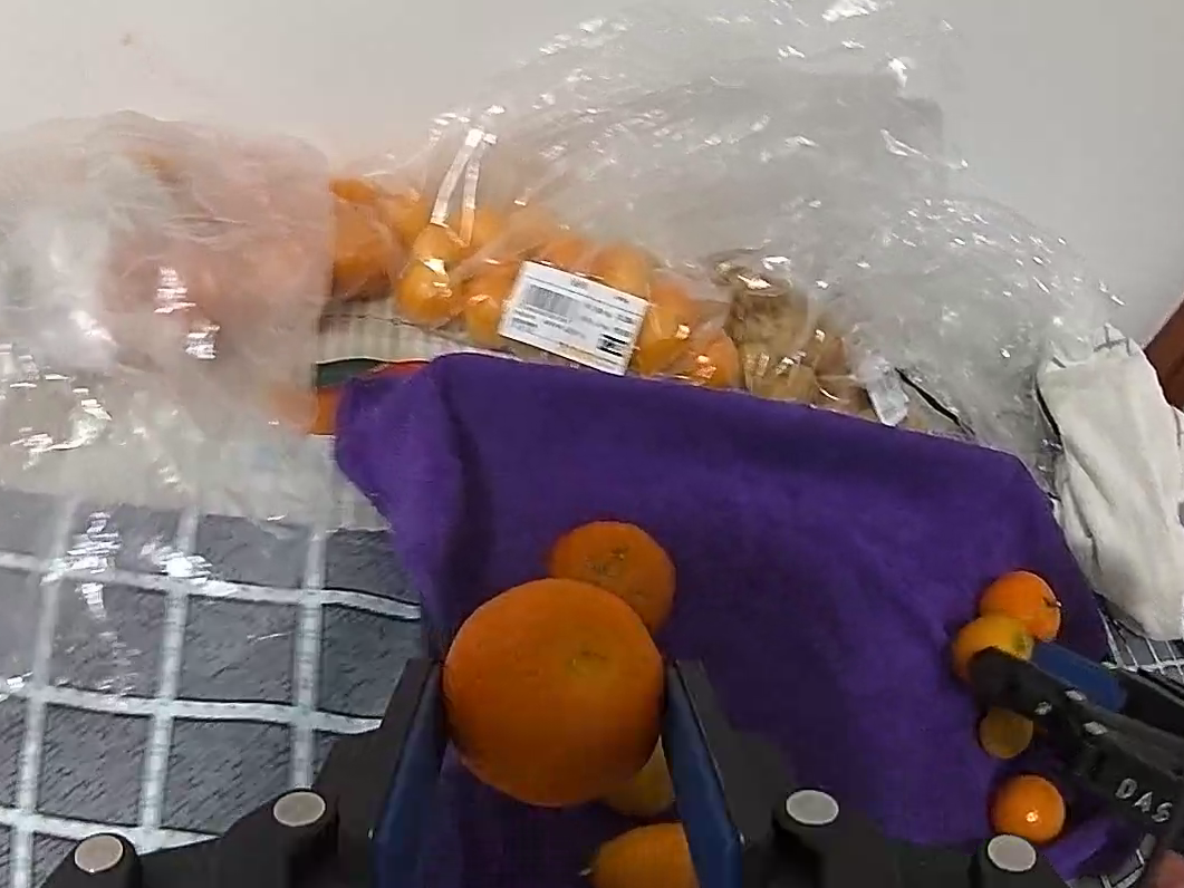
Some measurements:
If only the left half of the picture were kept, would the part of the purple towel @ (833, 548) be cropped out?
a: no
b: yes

b: yes

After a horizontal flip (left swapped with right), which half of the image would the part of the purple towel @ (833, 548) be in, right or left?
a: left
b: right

a: left

